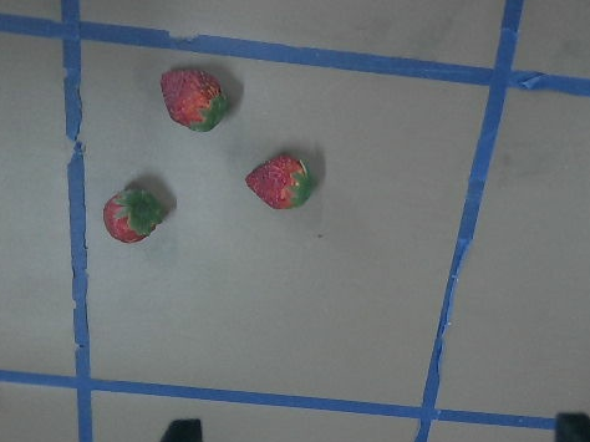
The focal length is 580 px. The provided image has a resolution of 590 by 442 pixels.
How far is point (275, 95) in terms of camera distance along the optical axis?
33.5cm

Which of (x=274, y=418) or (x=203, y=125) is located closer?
(x=203, y=125)

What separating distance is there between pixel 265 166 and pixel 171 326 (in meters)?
0.135

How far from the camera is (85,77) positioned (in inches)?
13.24

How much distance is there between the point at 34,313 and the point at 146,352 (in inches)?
3.03

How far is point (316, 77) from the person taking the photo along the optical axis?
330 mm

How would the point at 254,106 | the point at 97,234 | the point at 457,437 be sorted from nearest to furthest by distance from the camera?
1. the point at 254,106
2. the point at 97,234
3. the point at 457,437

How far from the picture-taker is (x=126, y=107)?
13.45 inches

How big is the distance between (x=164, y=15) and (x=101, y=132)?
0.257ft

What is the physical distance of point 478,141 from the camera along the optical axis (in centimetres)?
33.8

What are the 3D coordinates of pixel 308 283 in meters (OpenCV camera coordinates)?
(0.009, 0.041, 0.377)

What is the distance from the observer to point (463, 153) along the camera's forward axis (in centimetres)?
34.1

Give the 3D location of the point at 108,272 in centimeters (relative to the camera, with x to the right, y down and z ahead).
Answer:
(-11.9, 3.3, 38.0)

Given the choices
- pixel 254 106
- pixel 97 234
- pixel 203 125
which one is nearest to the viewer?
pixel 203 125

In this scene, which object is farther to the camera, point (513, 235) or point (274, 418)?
point (274, 418)

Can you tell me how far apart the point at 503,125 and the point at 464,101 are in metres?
0.028

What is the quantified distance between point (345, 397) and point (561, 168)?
0.212 metres

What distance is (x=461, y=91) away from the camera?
0.328 m

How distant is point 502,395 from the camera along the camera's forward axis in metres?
0.401

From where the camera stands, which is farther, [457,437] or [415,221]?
[457,437]

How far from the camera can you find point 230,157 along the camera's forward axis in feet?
1.148

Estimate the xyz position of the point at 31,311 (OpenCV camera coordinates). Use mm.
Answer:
(-173, 60, 393)

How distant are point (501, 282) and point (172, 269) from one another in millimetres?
213
